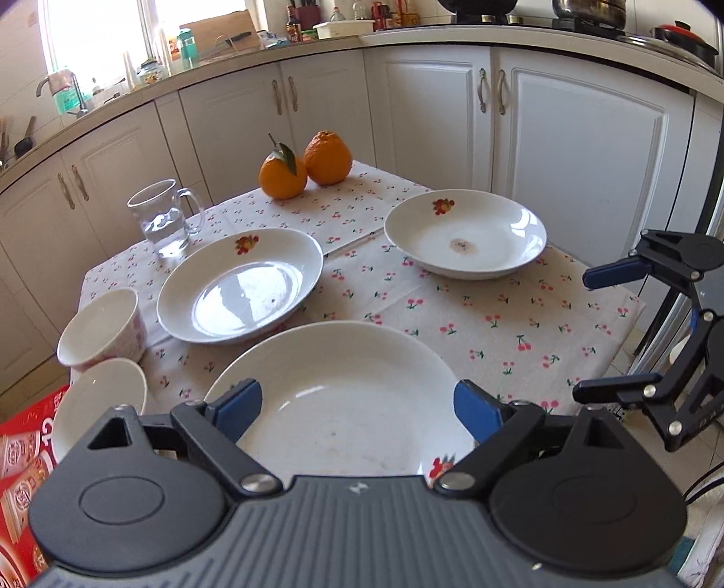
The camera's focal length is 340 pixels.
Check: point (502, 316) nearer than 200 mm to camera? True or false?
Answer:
false
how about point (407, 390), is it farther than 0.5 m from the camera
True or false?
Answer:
false
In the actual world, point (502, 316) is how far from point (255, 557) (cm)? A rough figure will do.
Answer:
29 cm
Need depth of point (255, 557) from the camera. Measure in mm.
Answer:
41 mm
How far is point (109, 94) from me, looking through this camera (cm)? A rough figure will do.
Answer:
97 cm
